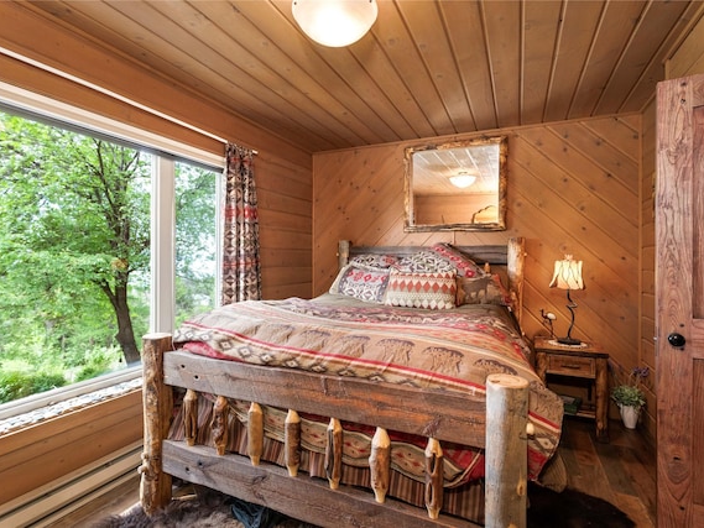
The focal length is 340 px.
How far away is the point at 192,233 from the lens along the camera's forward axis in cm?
258

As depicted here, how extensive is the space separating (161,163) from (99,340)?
121cm

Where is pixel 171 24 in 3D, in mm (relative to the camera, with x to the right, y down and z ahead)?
(-911, -1211, 1691)

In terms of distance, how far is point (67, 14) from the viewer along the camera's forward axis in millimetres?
1631

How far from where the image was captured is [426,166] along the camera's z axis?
3.32 metres

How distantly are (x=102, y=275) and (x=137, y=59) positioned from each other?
1.30m

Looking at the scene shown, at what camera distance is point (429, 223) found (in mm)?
3277

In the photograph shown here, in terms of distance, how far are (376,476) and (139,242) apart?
204 centimetres

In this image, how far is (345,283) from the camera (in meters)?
2.81

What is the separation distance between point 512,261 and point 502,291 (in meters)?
0.48

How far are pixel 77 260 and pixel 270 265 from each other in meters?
1.49

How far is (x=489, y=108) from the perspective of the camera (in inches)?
104

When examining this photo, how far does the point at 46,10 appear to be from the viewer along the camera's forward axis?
160 cm

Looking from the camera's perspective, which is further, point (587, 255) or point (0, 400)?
point (587, 255)

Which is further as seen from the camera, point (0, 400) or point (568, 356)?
point (568, 356)

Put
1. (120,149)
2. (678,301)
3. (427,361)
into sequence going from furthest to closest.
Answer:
(120,149) > (678,301) > (427,361)

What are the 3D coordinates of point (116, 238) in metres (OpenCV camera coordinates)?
(-1.48, -0.16, 2.11)

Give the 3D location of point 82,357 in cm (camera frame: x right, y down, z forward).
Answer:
(-157, 55, 195)

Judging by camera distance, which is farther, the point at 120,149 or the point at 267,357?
the point at 120,149

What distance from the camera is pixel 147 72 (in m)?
2.08

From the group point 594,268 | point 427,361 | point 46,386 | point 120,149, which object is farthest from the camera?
point 594,268

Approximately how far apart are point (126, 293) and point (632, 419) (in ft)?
11.7

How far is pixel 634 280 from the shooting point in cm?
264
